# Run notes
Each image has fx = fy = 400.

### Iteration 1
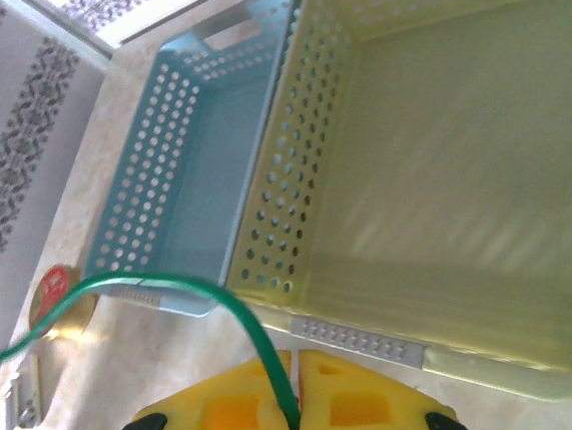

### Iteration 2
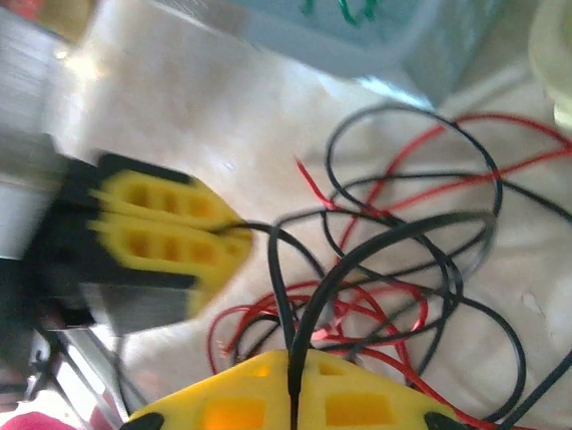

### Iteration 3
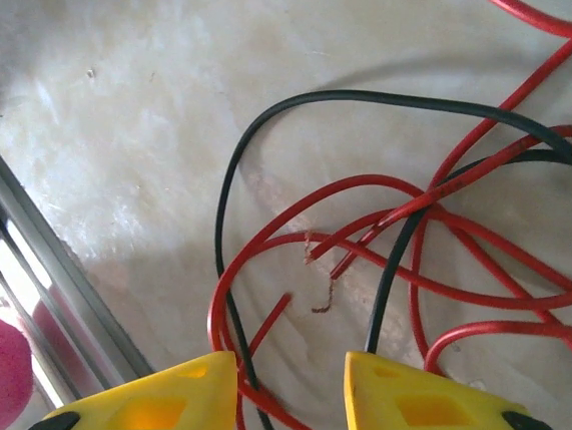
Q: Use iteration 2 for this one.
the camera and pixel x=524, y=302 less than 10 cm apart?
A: no

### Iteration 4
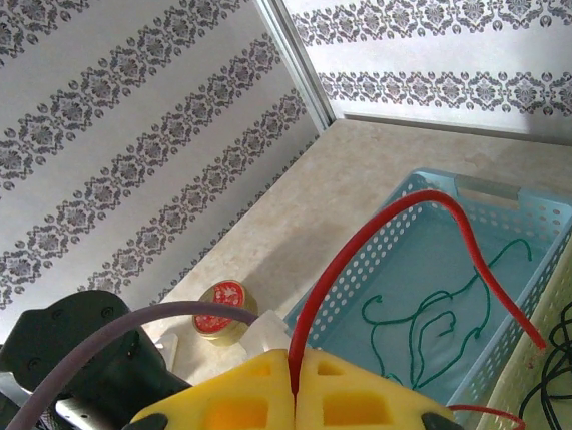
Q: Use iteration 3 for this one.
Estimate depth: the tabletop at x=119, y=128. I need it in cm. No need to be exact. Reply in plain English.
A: 18 cm.
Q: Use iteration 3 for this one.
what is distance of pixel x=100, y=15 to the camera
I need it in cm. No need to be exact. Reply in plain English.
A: Estimated at 18 cm.
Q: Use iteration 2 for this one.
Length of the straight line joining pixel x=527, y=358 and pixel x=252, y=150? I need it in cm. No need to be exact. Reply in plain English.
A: It comes to 18 cm.
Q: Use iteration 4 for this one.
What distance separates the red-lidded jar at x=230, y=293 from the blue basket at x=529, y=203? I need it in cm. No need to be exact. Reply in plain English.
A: 42 cm
